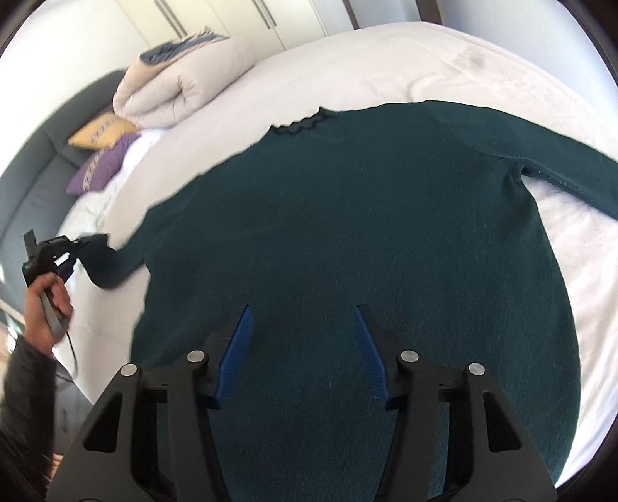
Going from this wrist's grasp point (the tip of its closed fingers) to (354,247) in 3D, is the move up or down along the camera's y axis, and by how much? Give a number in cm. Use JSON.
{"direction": "up", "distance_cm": 4.1}

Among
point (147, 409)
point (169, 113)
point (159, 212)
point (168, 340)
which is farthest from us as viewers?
point (169, 113)

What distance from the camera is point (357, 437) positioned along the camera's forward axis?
148mm

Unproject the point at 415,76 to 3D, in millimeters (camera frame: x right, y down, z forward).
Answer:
(241, -371, 363)

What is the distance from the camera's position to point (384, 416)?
149mm

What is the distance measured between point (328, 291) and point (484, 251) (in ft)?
0.506

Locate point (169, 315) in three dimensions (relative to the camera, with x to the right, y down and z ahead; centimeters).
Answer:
(-19.3, 9.3, 30.4)

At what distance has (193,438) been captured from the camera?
0.043 metres

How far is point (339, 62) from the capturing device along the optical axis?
55.9 centimetres

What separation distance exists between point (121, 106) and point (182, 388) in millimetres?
1806

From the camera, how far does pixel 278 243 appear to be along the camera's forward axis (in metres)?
0.286

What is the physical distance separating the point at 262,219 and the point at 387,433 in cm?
28.4

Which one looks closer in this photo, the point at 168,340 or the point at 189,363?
the point at 189,363

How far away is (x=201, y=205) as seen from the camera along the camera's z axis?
0.403 metres

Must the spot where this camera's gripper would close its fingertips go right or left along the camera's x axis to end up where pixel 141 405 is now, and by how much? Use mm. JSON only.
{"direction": "left", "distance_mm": 55}

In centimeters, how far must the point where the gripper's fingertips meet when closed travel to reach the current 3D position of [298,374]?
10.4

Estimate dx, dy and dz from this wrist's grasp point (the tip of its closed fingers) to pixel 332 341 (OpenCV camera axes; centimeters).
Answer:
(2.6, 4.3, 7.4)

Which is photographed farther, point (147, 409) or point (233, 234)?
point (233, 234)

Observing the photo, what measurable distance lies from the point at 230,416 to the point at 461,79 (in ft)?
2.131

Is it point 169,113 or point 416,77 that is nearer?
point 416,77

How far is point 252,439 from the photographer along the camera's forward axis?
180 millimetres

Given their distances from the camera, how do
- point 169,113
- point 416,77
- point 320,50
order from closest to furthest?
point 416,77
point 320,50
point 169,113

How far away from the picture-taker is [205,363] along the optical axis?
76mm

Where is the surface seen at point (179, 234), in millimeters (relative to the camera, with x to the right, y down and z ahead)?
(-223, -31, 396)

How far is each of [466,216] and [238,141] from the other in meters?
0.495

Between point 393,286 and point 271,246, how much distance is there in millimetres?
151

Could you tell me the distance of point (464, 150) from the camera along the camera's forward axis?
8.70 inches
